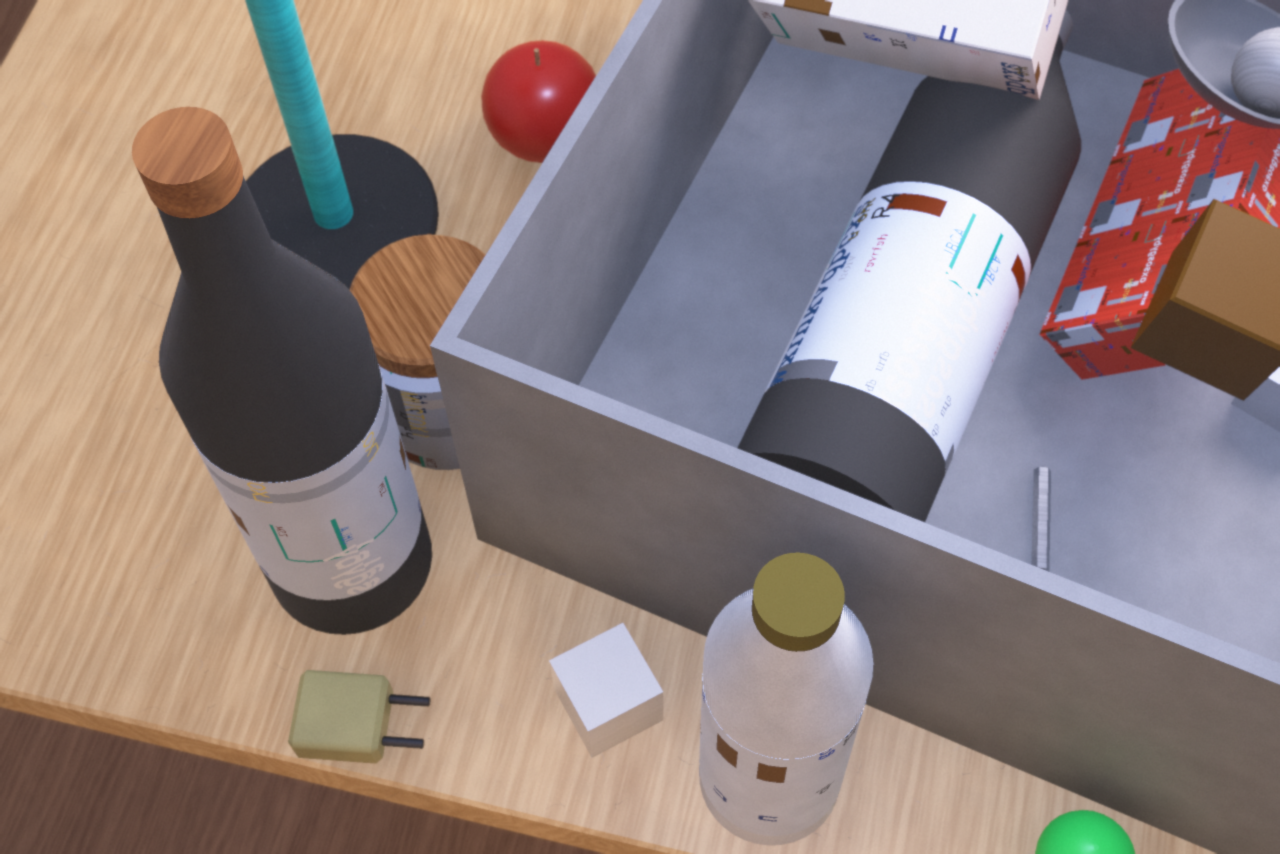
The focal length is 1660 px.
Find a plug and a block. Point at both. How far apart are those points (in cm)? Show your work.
Plug: pixel (347, 717), depth ≈ 71.2 cm
Block: pixel (607, 690), depth ≈ 69.8 cm
Gap across the image ≈ 11.2 cm
Depth gap = 71.2 - 69.8 = 1.4 cm
Straight-line distance = sqrt(gap across the image^2 + depth gap^2) = sqrt(11.2^2 + 1.4^2) = 11.3 cm
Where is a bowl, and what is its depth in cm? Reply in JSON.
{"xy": [1216, 49], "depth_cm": 77.5}
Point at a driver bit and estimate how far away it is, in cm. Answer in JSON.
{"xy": [1041, 518], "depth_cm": 76.1}
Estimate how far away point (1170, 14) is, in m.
0.75
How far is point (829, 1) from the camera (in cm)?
73.6
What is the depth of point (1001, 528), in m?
0.77
